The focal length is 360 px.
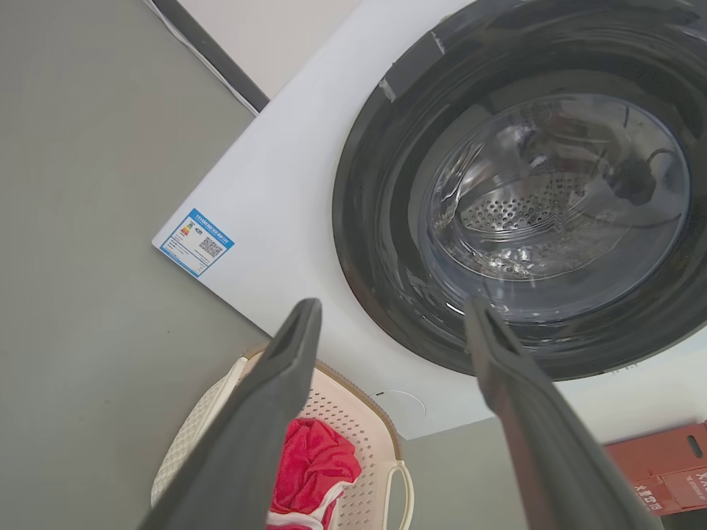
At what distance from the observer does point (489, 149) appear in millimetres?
408

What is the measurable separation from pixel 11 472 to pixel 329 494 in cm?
35.6

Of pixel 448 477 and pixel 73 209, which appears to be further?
pixel 448 477

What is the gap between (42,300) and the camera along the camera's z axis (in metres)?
0.486

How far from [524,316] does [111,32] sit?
1002 mm

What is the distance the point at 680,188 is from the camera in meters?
0.350

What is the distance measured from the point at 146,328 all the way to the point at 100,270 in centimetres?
10.4

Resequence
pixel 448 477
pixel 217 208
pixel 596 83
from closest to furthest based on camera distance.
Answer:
pixel 596 83 < pixel 217 208 < pixel 448 477

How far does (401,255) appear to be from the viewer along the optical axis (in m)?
0.480

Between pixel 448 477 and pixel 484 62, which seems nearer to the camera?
pixel 484 62

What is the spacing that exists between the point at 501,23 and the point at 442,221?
223 millimetres

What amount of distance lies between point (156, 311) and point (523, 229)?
1.823 feet

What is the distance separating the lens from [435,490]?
846mm

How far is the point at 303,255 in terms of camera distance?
21.22 inches

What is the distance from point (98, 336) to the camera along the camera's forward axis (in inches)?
20.17

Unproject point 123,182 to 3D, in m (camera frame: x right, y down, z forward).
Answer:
(-0.387, -0.138, 0.657)

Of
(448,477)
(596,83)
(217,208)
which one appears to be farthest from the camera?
(448,477)

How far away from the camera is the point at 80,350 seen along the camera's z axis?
1.604ft

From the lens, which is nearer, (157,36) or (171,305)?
(171,305)

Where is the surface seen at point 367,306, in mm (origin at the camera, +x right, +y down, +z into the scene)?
(20, 59, 509)

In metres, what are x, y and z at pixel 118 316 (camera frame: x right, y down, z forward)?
(-0.331, 0.074, 0.542)

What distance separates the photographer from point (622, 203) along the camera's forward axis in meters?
0.396

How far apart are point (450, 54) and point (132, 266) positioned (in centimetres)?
54.0
